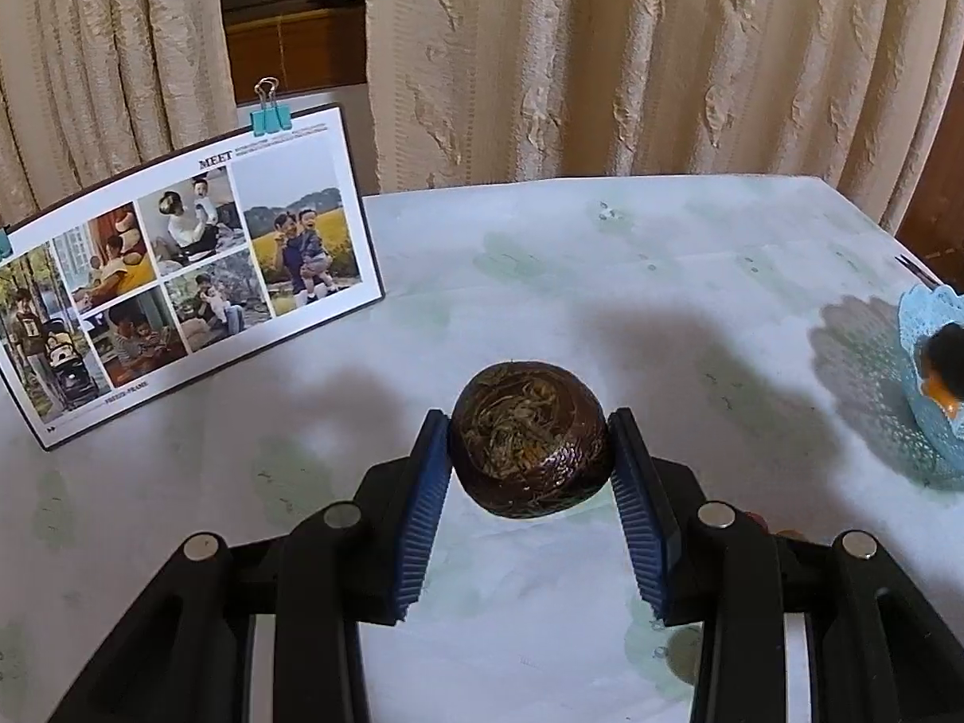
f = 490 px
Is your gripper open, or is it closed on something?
It is closed on a round, dark brown object.

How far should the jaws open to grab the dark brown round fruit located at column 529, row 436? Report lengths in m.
0.037

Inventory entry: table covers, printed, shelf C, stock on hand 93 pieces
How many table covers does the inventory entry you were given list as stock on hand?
The entry lists 93 pieces on hand.

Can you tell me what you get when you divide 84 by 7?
You get 12

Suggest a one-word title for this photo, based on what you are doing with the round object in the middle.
Grasping

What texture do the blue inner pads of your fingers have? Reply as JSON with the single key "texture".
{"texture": "ridged"}

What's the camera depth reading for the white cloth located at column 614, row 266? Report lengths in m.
0.395

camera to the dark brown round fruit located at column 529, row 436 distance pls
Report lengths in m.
0.105

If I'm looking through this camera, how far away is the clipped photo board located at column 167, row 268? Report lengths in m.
0.241

